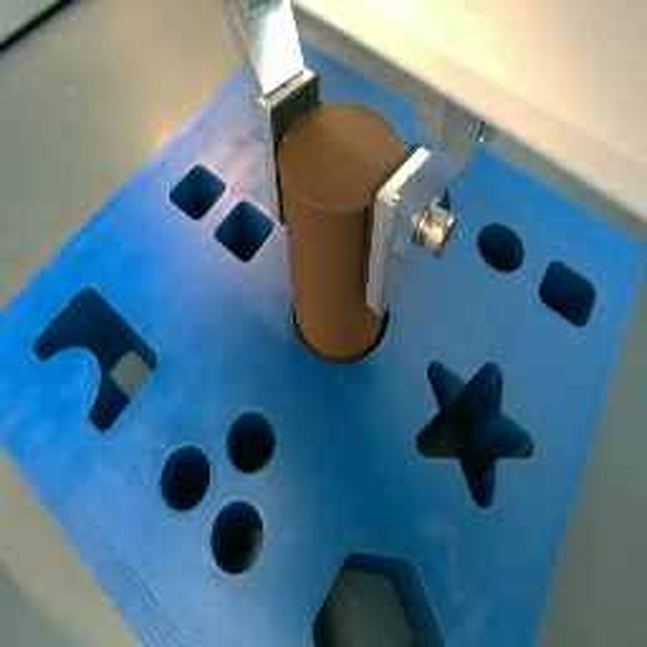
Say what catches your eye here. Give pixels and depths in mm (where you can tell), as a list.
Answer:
- arch [89,350]
- peg [329,253]: 125 mm

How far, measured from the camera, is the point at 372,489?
0.146 metres

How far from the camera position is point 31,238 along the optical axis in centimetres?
25.2

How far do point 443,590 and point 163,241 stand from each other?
0.163 meters

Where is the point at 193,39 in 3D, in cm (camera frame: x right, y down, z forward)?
(-10.5, -18.2, 33.4)

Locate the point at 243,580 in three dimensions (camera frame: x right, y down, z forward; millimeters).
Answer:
(-25, 66, 134)

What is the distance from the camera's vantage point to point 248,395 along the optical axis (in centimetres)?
16.0

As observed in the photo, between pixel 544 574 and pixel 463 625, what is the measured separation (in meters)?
0.033

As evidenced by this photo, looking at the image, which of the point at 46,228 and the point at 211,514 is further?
the point at 46,228

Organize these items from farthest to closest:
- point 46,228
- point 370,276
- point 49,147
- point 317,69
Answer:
point 49,147, point 46,228, point 317,69, point 370,276

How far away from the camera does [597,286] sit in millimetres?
182

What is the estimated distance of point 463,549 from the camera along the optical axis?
13.9cm

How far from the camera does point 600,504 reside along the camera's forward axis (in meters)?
0.192

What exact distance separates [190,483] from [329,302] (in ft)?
0.279

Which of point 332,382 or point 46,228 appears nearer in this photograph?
point 332,382

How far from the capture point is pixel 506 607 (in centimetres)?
13.2

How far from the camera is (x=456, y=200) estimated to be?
20.1 centimetres

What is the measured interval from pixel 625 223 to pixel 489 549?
219 mm
